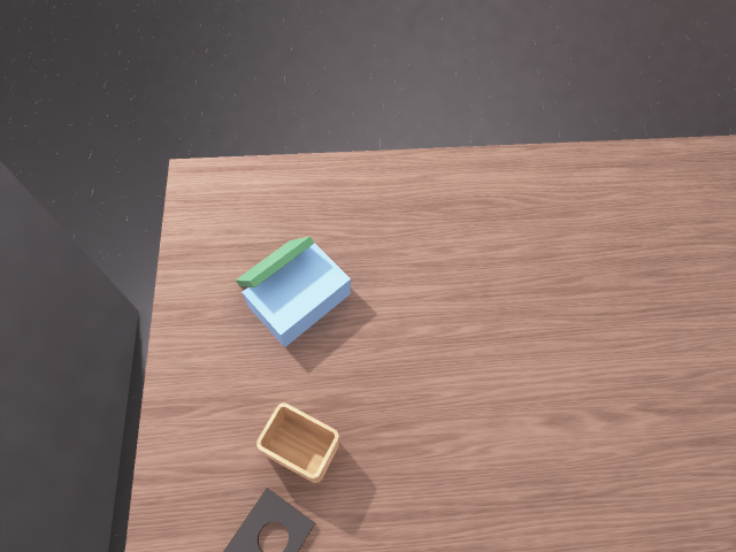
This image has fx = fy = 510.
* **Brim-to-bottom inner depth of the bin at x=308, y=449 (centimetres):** 6.0 cm
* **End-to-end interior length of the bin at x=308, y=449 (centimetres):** 8.2 cm
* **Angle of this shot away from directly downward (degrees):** 27°
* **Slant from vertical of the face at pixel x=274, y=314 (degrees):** 89°
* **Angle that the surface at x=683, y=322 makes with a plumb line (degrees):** 90°
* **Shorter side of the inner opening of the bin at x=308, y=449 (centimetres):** 5.6 cm
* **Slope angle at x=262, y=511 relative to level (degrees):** 0°
